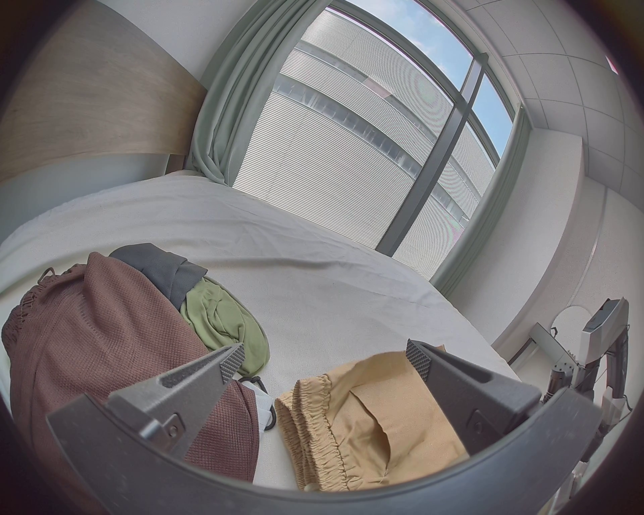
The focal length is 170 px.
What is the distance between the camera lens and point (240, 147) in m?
0.84

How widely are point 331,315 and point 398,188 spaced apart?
1328 mm

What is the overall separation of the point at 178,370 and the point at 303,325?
26.8 centimetres

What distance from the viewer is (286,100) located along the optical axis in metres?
0.82

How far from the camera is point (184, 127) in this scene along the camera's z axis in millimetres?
594

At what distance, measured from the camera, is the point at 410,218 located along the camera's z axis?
4.344 ft

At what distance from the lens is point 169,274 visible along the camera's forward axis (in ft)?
0.58

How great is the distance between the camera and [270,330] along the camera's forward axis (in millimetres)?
259

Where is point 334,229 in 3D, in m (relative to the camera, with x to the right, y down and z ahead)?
(0.105, -0.219, 1.349)

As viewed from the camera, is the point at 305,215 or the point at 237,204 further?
the point at 305,215

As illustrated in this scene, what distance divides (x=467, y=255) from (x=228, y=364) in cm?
219.4

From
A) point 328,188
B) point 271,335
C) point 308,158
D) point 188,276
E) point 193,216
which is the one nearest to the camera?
point 188,276

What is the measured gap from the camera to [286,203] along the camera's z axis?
1.15 metres

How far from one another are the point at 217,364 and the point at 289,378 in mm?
183

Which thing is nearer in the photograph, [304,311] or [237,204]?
[304,311]

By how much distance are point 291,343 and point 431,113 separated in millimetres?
1833

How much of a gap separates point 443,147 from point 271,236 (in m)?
1.57

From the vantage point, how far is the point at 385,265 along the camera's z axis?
105.5 centimetres

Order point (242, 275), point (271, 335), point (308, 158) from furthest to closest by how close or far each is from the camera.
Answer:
point (308, 158), point (242, 275), point (271, 335)

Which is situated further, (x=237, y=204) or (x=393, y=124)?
(x=393, y=124)

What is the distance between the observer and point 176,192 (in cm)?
49.0

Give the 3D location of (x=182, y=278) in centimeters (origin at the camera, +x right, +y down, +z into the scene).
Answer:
(-18.4, 2.8, 19.2)

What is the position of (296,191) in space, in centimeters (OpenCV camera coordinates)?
(-17.3, -45.2, 113.0)
